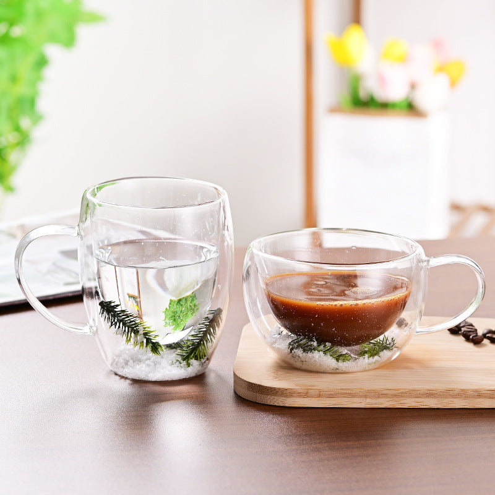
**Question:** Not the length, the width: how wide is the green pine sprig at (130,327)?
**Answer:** 1.3 centimeters.

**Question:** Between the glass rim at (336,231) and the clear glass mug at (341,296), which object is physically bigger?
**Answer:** The clear glass mug.

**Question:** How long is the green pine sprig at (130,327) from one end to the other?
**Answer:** 4.4 centimeters.

